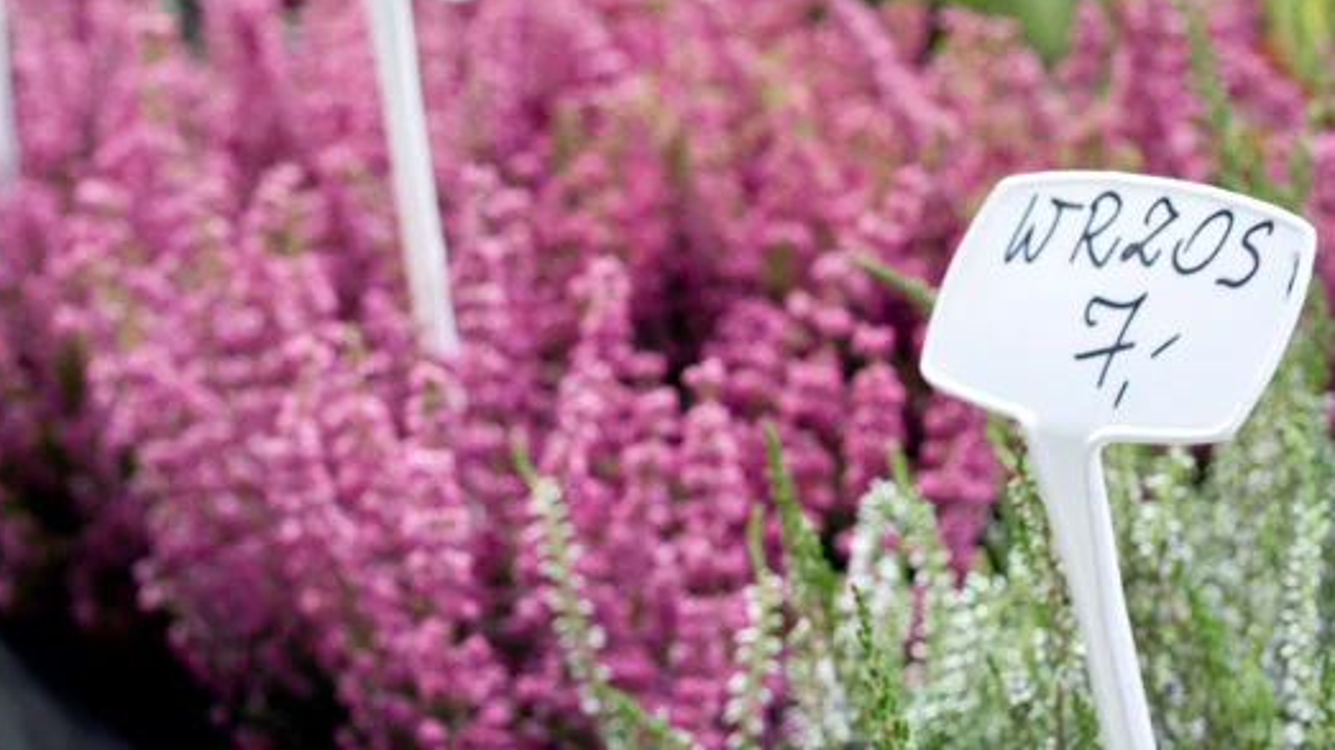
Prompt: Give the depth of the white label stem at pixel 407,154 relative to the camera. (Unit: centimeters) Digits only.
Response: 80.0

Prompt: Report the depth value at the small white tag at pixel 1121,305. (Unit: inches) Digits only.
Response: 23.3

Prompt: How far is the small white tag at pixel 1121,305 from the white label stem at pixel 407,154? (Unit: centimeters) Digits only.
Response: 26.1

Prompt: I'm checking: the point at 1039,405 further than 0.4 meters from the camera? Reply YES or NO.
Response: YES

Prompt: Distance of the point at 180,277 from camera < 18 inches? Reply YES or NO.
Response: NO

